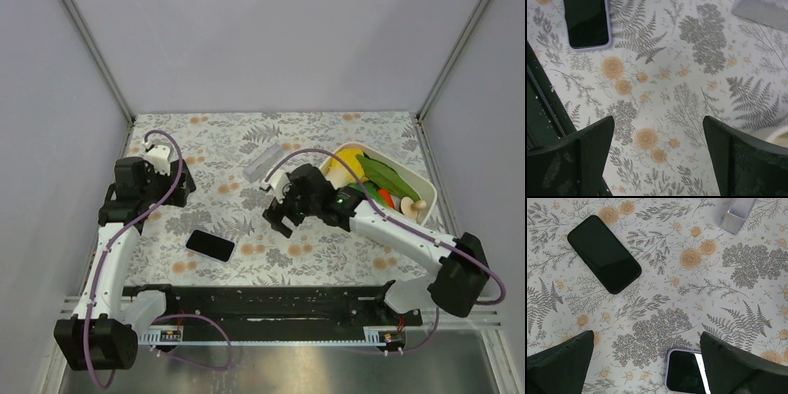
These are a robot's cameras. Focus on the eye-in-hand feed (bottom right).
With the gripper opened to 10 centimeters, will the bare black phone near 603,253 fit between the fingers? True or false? True
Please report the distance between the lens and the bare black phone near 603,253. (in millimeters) It's about 341 millimeters away.
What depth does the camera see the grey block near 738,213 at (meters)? I'd say 0.303 meters.
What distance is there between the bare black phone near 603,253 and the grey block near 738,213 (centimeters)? About 24.6 centimeters, straight-line.
